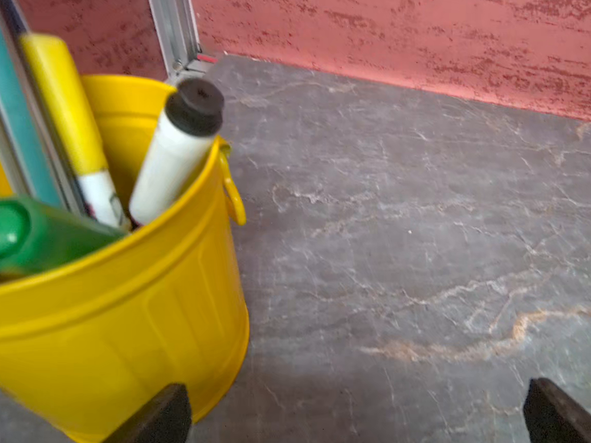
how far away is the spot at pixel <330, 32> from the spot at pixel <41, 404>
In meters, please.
0.403 m
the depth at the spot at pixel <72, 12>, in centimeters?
33.0 cm
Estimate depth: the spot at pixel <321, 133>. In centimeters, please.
32.4 cm
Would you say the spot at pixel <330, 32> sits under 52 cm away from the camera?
Yes
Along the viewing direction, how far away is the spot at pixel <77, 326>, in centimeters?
10.1 cm
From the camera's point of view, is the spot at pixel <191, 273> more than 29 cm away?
No
